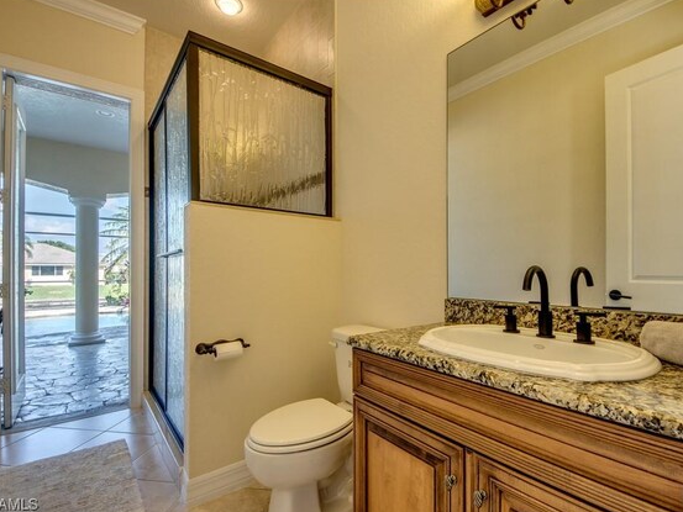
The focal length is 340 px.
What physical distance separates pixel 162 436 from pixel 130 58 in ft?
8.85

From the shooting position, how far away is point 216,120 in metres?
1.72

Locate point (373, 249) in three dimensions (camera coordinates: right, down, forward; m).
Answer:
(0.17, -0.03, 1.82)

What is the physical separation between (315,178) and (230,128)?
1.81 ft

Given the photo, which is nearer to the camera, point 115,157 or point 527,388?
point 527,388

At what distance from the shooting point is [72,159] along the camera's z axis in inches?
186

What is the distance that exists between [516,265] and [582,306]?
0.25m

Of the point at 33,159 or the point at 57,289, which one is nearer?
the point at 33,159

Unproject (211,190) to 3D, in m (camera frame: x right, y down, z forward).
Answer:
(-0.63, -0.32, 1.67)

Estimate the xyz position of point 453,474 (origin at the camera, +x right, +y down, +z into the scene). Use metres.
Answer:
(0.26, 0.51, 0.80)

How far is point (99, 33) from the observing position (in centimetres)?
254

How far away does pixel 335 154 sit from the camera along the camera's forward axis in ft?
6.90

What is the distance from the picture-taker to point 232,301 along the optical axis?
1661 millimetres

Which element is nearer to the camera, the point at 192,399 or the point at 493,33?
the point at 493,33

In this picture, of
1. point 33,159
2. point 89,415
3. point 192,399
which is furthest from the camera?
point 33,159

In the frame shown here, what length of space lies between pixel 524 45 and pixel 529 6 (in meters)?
0.12

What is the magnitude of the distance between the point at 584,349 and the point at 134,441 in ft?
8.09

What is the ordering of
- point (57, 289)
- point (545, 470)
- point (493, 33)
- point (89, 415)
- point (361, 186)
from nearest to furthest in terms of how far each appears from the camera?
point (545, 470), point (493, 33), point (361, 186), point (89, 415), point (57, 289)

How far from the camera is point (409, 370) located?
93 centimetres

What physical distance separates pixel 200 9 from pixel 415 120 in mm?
1993

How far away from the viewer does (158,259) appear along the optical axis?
2424 mm

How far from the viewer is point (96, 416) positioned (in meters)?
2.50

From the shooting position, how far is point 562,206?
113cm
